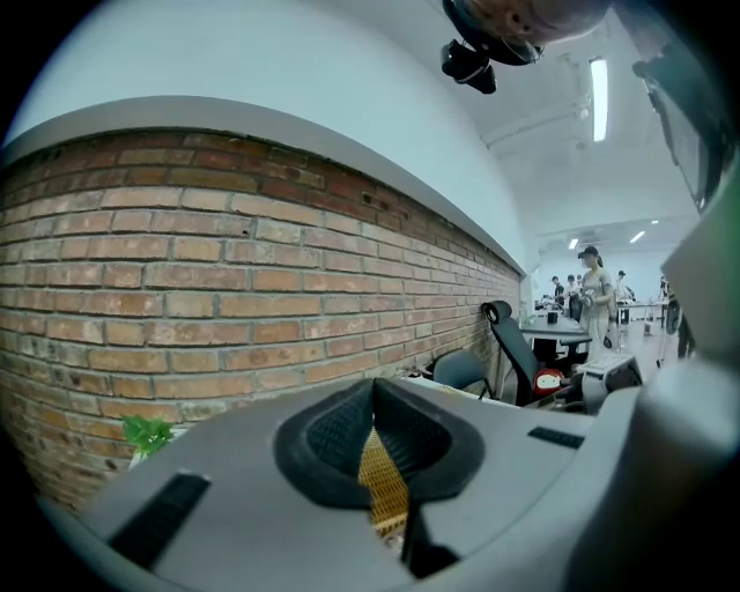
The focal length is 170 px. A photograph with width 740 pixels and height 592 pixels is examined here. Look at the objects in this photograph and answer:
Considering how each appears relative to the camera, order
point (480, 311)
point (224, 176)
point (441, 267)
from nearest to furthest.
point (224, 176)
point (441, 267)
point (480, 311)

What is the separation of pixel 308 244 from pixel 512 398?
216.8cm

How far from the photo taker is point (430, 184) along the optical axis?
0.521m

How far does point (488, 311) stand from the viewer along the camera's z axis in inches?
41.73

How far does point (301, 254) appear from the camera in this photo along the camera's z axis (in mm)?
405

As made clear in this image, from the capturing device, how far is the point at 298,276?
400mm

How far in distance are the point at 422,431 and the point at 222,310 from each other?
40.2 centimetres

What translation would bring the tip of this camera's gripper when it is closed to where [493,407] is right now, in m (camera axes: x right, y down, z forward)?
(0.049, 0.000, -0.046)

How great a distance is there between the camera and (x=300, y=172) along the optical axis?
0.399 m

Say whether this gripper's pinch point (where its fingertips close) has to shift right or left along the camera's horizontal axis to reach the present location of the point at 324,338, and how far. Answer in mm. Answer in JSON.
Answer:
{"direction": "left", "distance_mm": 128}

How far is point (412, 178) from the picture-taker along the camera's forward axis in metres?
0.488

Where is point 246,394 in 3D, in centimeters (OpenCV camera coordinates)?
(-27.6, 22.2, 30.8)

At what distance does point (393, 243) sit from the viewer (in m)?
0.598

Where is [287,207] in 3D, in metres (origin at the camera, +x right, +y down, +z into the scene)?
(-0.208, -0.218, 0.383)

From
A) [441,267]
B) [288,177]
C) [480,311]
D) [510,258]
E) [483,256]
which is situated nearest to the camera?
[288,177]

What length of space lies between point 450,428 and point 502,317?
122.2cm

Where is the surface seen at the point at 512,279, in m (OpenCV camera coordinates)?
(1.889, -0.210, 1.953)

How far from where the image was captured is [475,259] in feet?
3.502

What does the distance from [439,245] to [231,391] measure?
0.919 metres

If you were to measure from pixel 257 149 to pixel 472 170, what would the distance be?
112.0cm

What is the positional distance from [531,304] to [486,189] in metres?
2.427

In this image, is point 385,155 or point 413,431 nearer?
point 413,431

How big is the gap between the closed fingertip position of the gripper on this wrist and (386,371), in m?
0.489

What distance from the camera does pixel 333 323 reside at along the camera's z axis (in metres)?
0.449

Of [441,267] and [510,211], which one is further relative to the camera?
[510,211]

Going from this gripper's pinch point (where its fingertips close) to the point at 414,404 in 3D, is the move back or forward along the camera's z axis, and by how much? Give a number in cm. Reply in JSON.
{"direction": "back", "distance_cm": 3.4}

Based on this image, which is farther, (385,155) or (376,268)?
(376,268)
